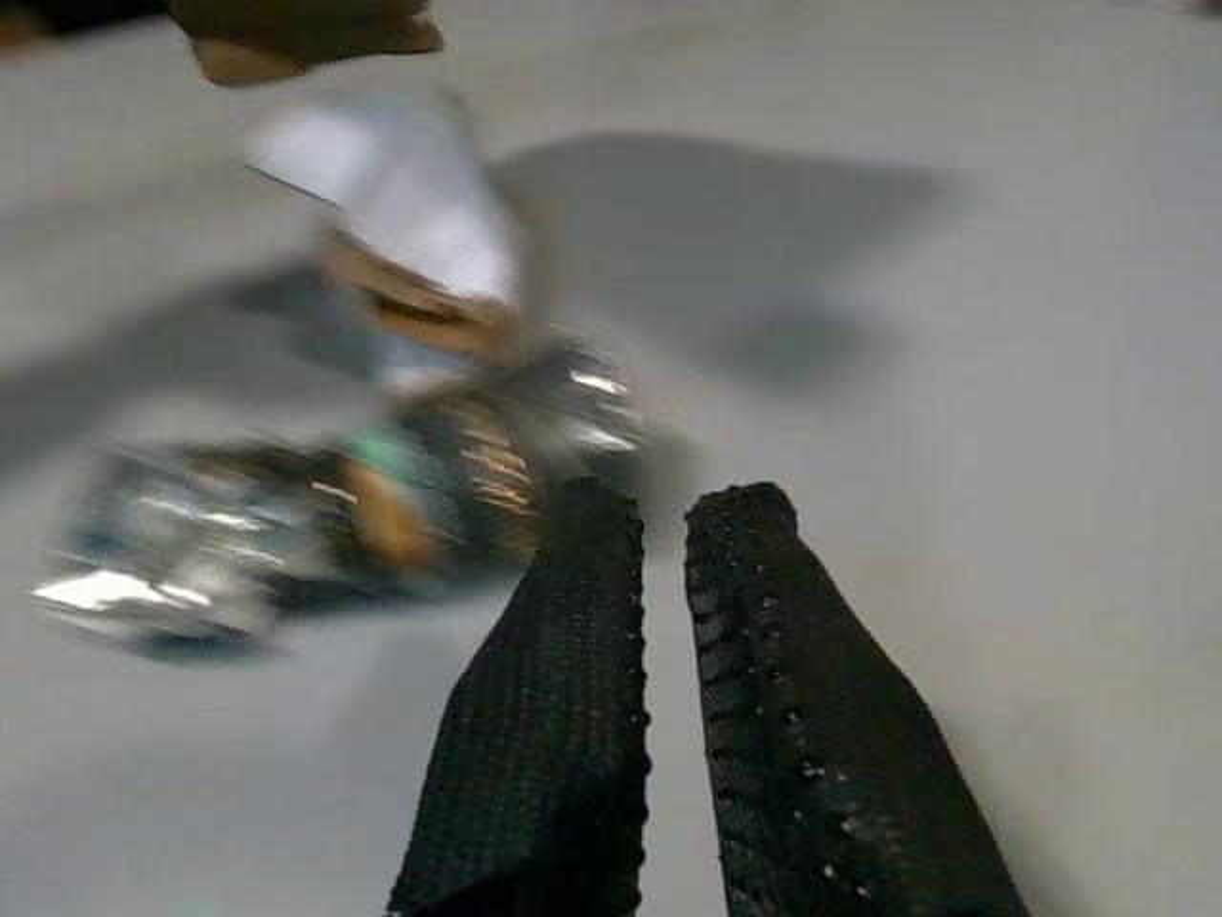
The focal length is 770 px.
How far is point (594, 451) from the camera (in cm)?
18.1
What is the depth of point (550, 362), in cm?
19.2
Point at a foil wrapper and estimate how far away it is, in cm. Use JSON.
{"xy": [193, 543], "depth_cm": 17.3}
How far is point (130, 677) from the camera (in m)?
0.16
